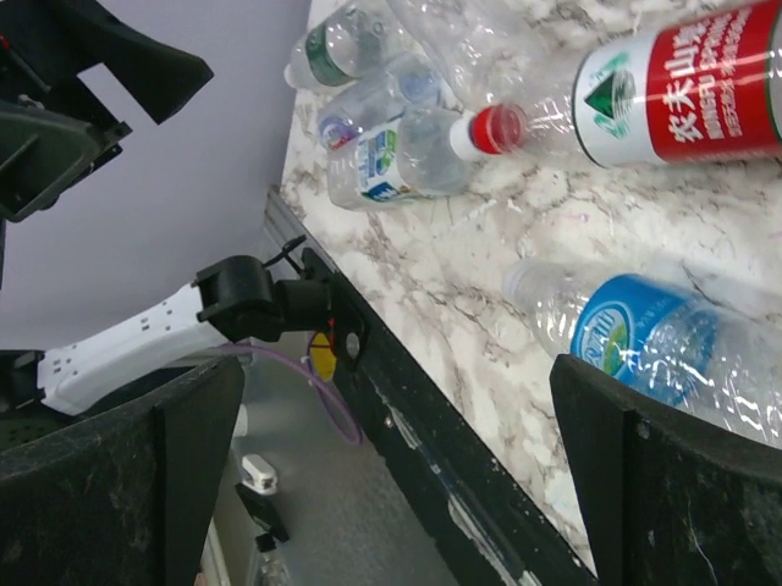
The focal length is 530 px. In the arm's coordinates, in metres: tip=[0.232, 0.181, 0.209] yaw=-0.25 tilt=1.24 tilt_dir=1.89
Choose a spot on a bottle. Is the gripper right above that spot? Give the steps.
Bottle: pixel (714, 365)
Going straight down, the gripper lands at: (704, 343)
Gap right in the picture ≈ -0.004 m
Gap up in the picture ≈ -0.011 m
Picture right, in the arm's axes = (cos(yaw), sin(yaw)) = (cos(-0.25), sin(-0.25)) = (0.969, -0.247)
Picture up, in the arm's axes = (-sin(yaw), cos(yaw)) = (0.247, 0.969)
Move = gap right * picture right + gap up * picture up = -0.004 * (0.969, -0.247) + (-0.011) * (0.247, 0.969) = (-0.007, -0.010) m
New position = tip + move = (0.232, 0.181) + (-0.007, -0.010) = (0.225, 0.171) m
Length of the move = sqrt((-0.007)^2 + (-0.010)^2) = 0.012 m
Lined up (within 0.02 m)? 0.012 < 0.02, so yes
